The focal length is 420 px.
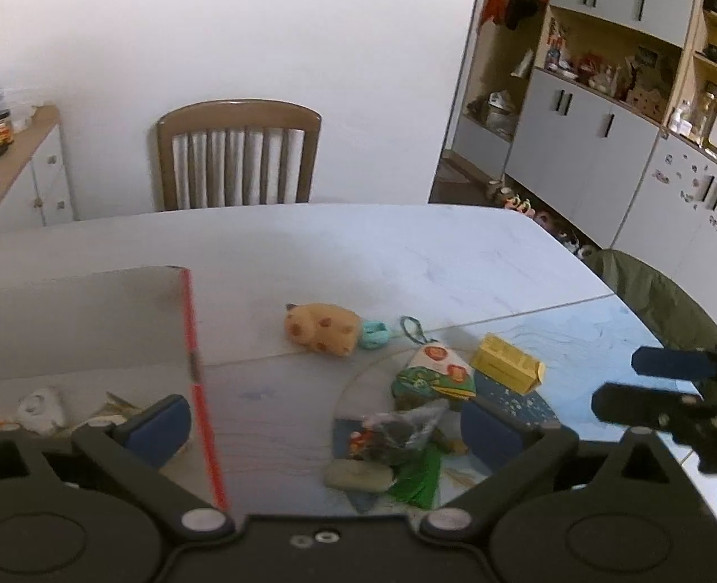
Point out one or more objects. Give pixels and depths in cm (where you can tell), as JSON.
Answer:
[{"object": "cardboard box", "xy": [57, 323], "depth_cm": 29.5}, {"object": "teal keyring", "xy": [374, 335]}, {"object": "wooden chair", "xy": [236, 155], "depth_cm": 110.8}, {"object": "dark plastic bag", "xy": [392, 433], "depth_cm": 30.4}, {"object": "yellow box", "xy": [507, 363], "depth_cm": 41.0}, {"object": "patterned pouch", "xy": [434, 377], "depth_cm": 36.8}]

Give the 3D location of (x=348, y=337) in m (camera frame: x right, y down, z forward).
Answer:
(-0.010, 0.043, 0.392)

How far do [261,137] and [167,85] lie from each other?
0.32 meters

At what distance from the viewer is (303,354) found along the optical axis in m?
0.41

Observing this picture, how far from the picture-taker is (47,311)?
0.937ft

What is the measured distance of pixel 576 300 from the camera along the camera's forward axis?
0.58m

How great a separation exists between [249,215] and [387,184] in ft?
3.17

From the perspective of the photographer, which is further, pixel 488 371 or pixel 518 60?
pixel 518 60

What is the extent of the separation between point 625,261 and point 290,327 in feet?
2.21

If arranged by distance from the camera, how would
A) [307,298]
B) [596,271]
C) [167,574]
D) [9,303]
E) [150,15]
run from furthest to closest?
[150,15], [596,271], [307,298], [9,303], [167,574]

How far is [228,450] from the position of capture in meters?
0.31

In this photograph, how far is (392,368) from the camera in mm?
420

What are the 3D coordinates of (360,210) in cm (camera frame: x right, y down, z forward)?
(0.4, -13.0, 66.7)

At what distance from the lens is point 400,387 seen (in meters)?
0.37

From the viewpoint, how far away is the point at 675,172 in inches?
61.64

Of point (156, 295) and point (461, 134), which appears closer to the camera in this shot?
point (156, 295)

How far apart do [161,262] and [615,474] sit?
1.703ft

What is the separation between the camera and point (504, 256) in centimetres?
64.0
